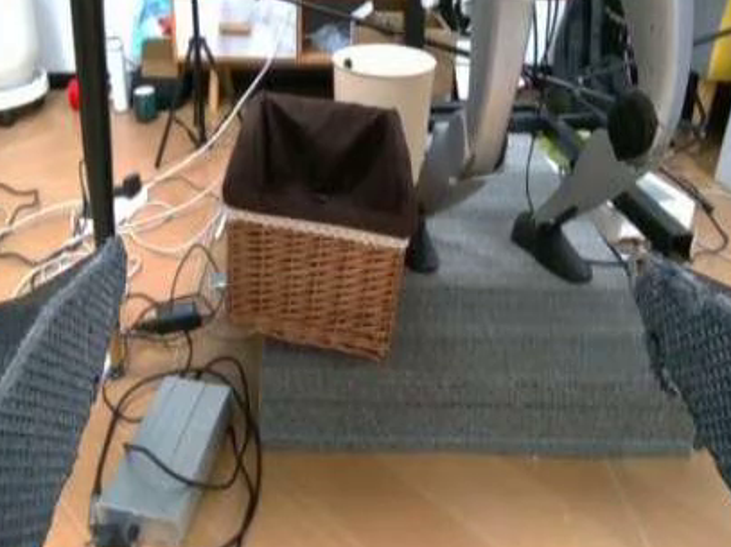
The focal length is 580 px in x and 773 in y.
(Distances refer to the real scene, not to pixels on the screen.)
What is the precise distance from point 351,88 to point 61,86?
1.762 m

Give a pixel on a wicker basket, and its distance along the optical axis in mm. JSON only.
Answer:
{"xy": [320, 232], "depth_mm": 938}

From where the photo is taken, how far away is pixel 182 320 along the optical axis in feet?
4.103

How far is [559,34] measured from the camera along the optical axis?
7.508 ft

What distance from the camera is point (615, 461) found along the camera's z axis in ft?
3.464

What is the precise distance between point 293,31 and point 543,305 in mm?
1376

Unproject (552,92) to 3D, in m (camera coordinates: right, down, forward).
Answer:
(0.649, -0.479, 2.066)

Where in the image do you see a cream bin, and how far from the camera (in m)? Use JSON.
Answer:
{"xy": [383, 86], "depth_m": 1.296}

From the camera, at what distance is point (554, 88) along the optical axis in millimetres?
2052

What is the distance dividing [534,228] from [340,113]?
1.553 ft

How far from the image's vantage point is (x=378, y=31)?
201.0 cm

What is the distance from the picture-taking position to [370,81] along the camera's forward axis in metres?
1.292

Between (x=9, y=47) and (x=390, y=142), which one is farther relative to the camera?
(x=9, y=47)

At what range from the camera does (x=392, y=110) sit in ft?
4.223

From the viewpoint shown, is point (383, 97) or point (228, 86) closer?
point (383, 97)

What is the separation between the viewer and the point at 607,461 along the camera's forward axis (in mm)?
1055

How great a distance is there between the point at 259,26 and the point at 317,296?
141.0cm

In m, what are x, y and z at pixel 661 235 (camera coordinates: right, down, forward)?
(0.674, -0.067, 1.377)

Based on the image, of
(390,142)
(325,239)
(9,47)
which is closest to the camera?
(325,239)
